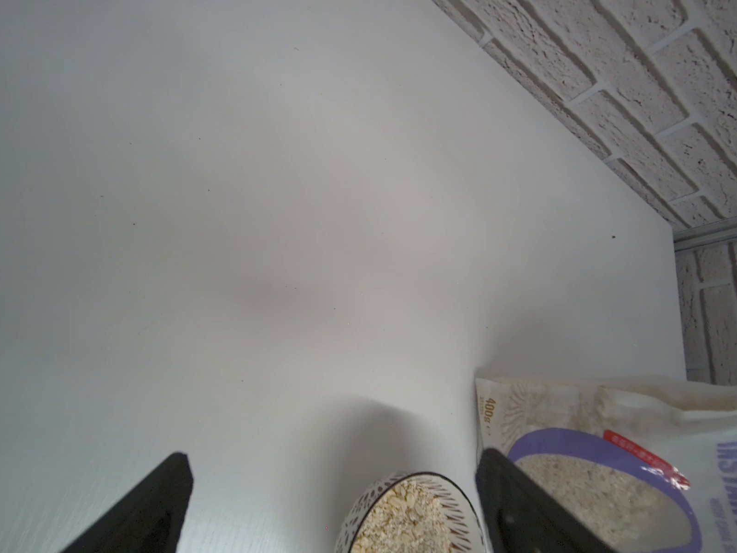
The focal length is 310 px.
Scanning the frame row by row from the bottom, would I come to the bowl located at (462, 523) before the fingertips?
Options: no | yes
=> yes
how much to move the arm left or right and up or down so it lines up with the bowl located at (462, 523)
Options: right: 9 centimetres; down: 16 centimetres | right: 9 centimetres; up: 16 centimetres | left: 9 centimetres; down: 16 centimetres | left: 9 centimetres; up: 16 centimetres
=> right: 9 centimetres; down: 16 centimetres
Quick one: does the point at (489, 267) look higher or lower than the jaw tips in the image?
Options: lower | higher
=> higher
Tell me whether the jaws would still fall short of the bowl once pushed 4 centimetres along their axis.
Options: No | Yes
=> Yes
